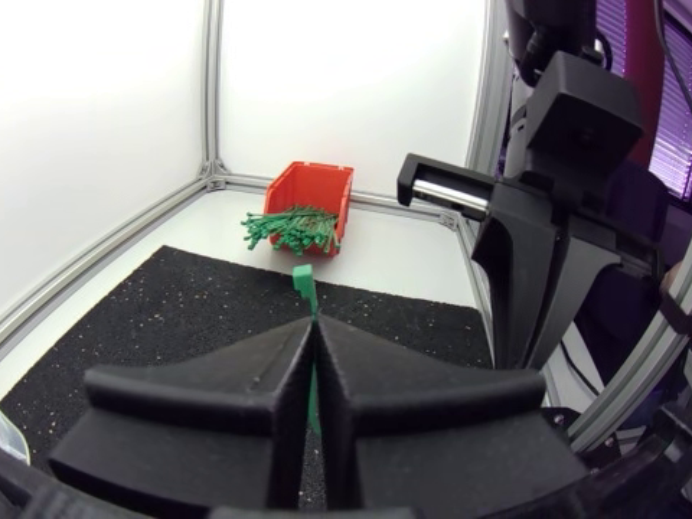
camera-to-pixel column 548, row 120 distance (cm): 10.7
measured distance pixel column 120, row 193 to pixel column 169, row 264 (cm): 21.5
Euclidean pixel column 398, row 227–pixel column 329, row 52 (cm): 46.7
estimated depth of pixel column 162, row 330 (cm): 38.8
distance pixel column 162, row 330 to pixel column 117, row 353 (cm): 7.4
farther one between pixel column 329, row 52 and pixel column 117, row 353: pixel column 329, row 52
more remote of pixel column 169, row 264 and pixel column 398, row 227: pixel column 398, row 227
